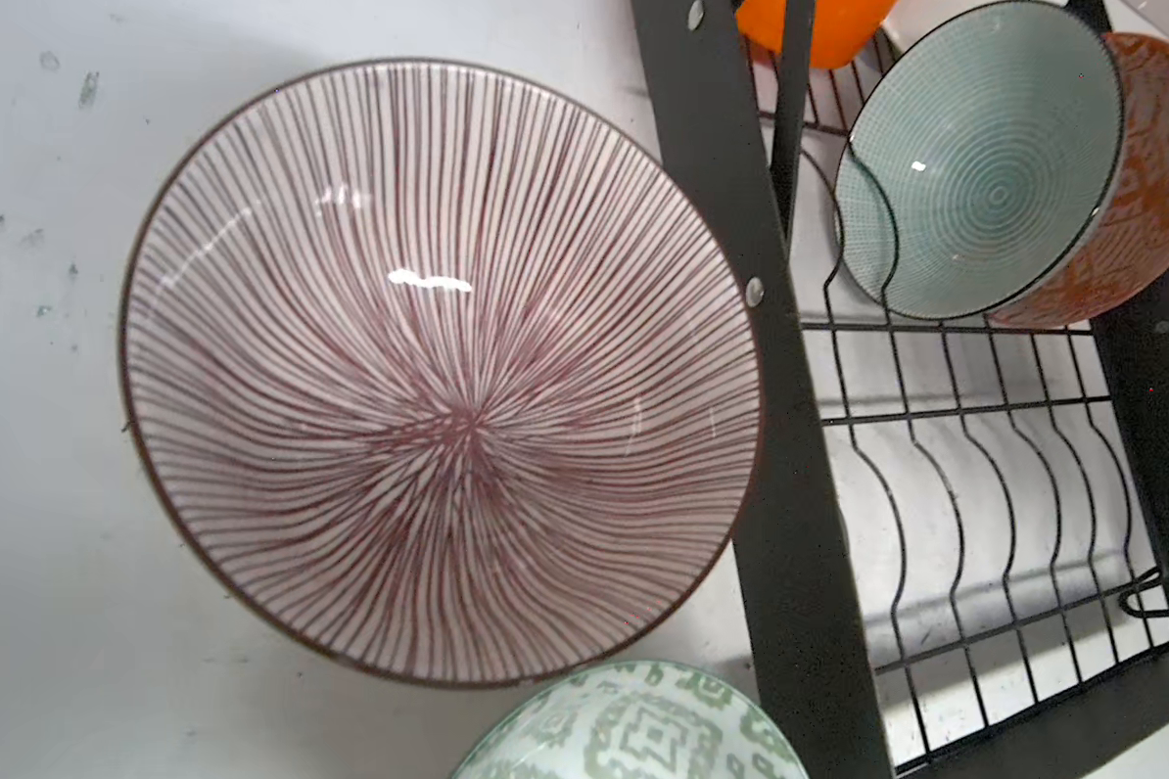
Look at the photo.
Operator: How wide is the mauve-striped bowl from the gripper's point of view? Use centimetres. Roughly is fine. Answer in JSON.
Robot: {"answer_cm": 11}
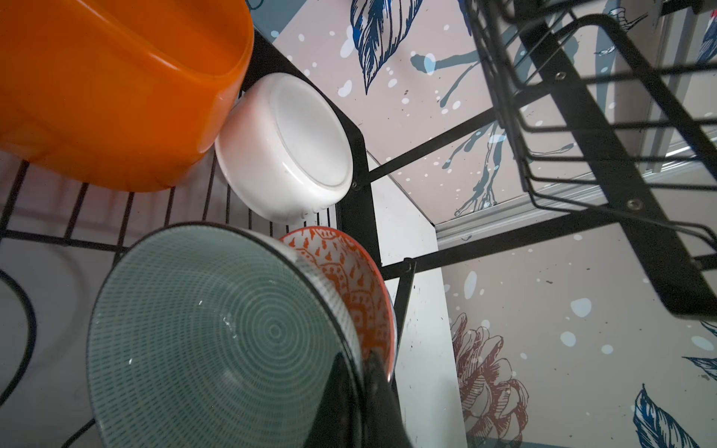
Operator: How wide is the white bowl at [294, 143] from the gripper's point of view? Use centimetres. Roughly is fine. Answer in JSON.
Robot: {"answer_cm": 11}
